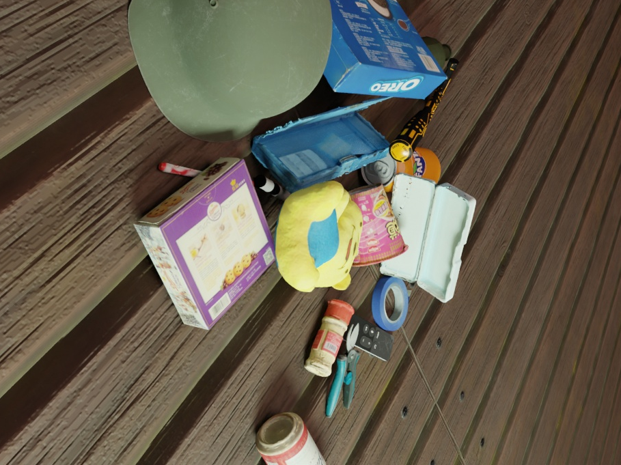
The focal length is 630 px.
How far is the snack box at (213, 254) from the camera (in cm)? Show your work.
Opposite edges: (183, 184), (241, 296)
Physical size across the view ≈ 14.5 cm
Apparent size = √((241 − 183)² + (296 − 184)²) = 126 px
Distance = focal length × physical size / apparent size = 630 × 14.5 / 126 = 72.5 cm
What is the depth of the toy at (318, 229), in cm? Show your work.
Opposite edges: (323, 182), (322, 287)
Physical size across the view ≈ 14.2 cm
Apparent size = √((323 − 322)² + (287 − 182)²) = 105 px
Distance = focal length × physical size / apparent size = 630 × 14.2 / 105 = 85.2 cm
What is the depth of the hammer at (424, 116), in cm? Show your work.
Opposite edges: (458, 61), (391, 157)
Physical size across the view ≈ 19.5 cm
Apparent size = √((458 − 391)² + (157 − 61)²) = 117 px
Distance = focal length × physical size / apparent size = 630 × 19.5 / 117 = 105.0 cm
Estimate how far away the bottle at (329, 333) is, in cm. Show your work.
Opposite edges: (343, 300), (315, 375)
Physical size across the view ≈ 11.6 cm
Apparent size = √((343 − 315)² + (375 − 300)²) = 80 px
Distance = focal length × physical size / apparent size = 630 × 11.6 / 80 = 91.3 cm
